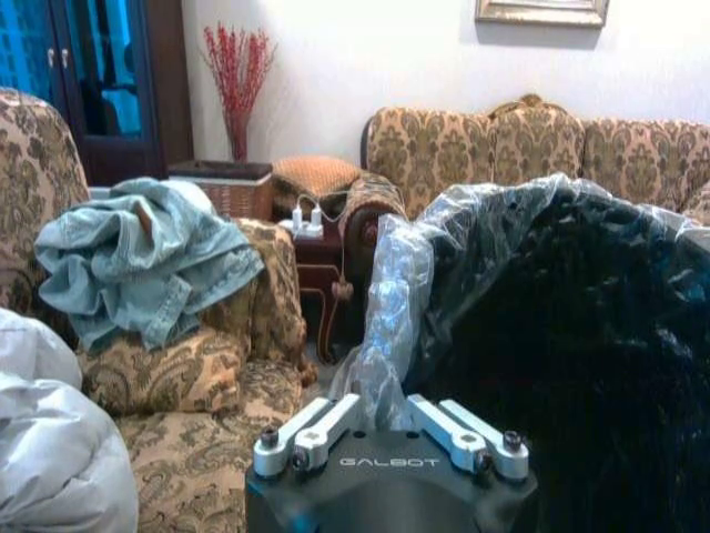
Prompt: Which is nearer to us in this shot, the spot at (357, 280) or the spot at (387, 78)?
Response: spot at (357, 280)

Prompt: Any idea how far the spot at (591, 116) is from the spot at (14, 406)? Report lengths in feet.
Response: 9.5

Prompt: How far into the scene is the spot at (591, 116), counting from the camera? Report lengths in feet.
Response: 7.8

Prompt: Could you tell me how far apart the spot at (357, 280) and the spot at (169, 434) really are? Report lengths in feet.
Response: 3.4

Prompt: Assess if the spot at (14, 406) is at a larger distance from the camera than the spot at (169, 434).
Response: No.

Prompt: For this image, determine the depth of the spot at (575, 172). Report lengths in feet.
Response: 7.0

Prompt: what depth is the spot at (324, 221) at
Report lengths in feet.
Response: 5.8

